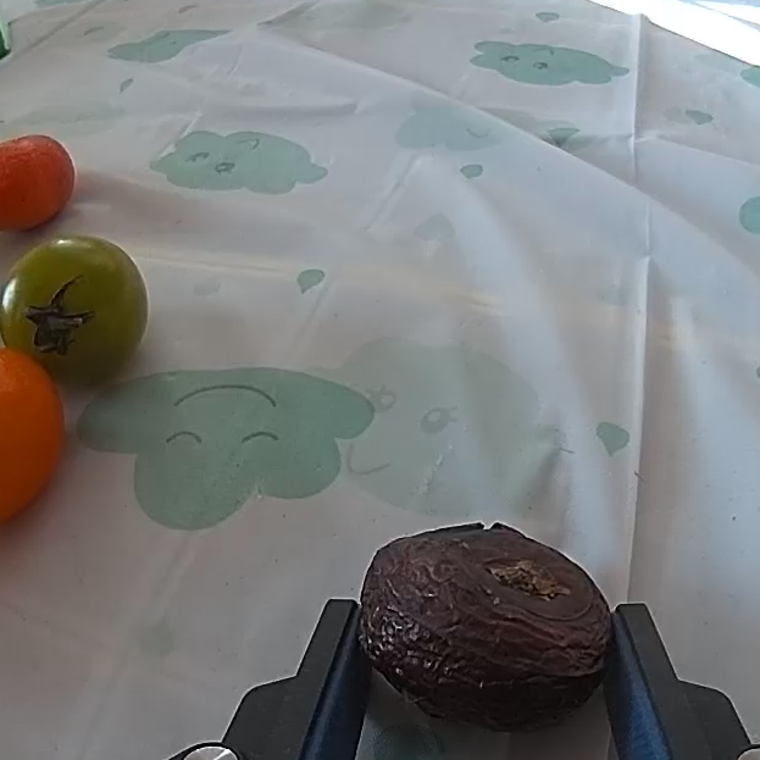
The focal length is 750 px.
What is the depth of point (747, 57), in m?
0.303
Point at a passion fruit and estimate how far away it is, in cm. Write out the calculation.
Location: (484, 639)
Edges: (358, 598), (607, 650)
Span in pixels = √((607 − 358)² + (650 − 598)²) = 254 px
Physical span ≈ 3.8 cm
Distance = focal length × physical span ÷ span in pixels = 750 × 3.8 ÷ 254 = 11.2 cm
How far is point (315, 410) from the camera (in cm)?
16.3
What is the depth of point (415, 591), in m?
0.109
